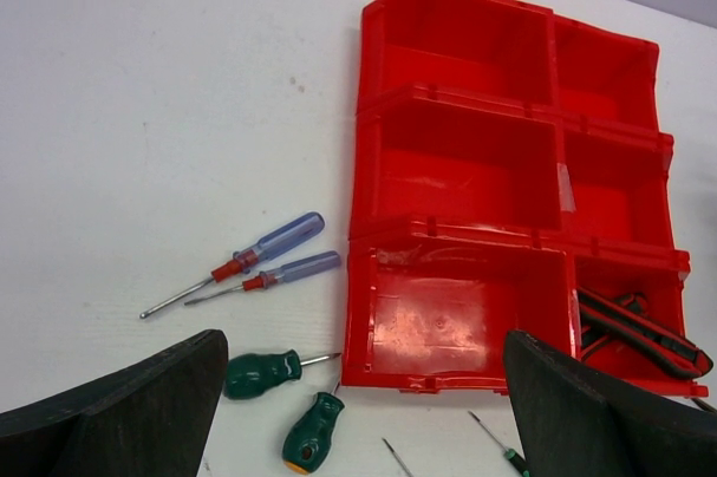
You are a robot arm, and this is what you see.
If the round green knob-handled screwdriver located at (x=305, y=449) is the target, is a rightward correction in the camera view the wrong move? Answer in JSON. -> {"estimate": "yes"}
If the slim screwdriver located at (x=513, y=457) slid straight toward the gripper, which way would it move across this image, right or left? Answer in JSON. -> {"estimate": "left"}
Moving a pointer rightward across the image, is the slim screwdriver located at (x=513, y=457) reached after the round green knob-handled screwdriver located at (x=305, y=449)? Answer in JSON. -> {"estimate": "yes"}
